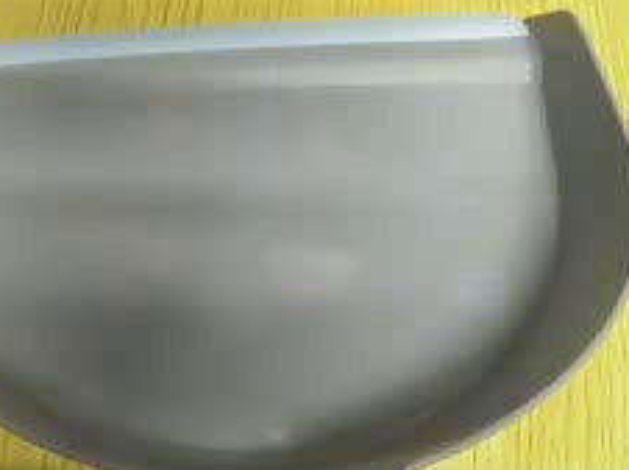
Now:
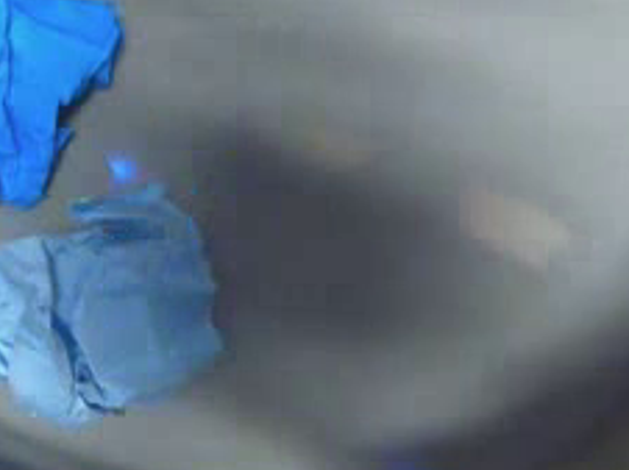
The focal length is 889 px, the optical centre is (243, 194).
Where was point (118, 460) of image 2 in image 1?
[341, 401]
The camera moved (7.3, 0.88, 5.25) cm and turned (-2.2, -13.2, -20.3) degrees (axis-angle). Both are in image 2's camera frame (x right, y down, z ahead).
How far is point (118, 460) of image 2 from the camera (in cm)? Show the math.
In image 1: (341, 401)
Lens distortion: too large to triangulate
Depth ~ 15.1 cm
